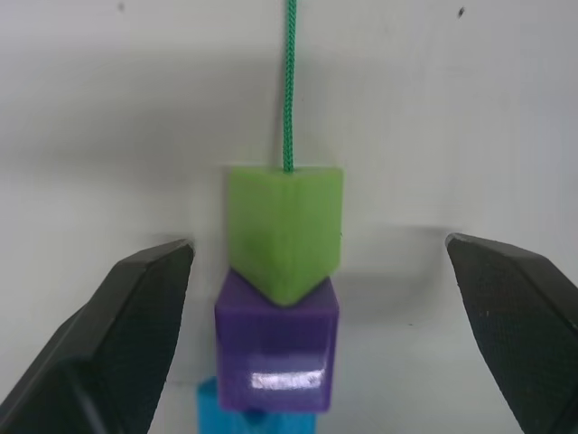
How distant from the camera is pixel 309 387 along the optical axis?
8.7 centimetres

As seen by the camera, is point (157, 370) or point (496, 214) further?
point (496, 214)

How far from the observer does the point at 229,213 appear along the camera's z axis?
0.09 metres

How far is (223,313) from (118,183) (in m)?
0.05

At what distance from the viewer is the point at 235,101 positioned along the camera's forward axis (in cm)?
9.7

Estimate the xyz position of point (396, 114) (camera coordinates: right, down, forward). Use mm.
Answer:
(31, -29, 102)

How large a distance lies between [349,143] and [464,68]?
1.50 inches

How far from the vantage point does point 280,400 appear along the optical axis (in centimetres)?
8.8

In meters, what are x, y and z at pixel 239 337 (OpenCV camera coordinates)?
(-0.012, 0.029, 0.085)

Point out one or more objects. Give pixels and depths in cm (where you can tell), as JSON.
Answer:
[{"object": "blue block", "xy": [209, 418]}, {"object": "purple block", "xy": [275, 347], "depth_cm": 8.5}, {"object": "light green block", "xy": [284, 231], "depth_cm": 8.0}]

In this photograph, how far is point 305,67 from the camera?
0.319 feet

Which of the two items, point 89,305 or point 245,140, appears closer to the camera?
point 89,305

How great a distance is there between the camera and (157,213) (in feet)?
0.34

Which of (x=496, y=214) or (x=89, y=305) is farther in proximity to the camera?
(x=496, y=214)

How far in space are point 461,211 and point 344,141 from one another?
0.136 ft

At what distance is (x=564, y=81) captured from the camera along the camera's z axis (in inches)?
3.91

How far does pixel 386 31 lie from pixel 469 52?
24 millimetres

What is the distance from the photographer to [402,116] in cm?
10.2
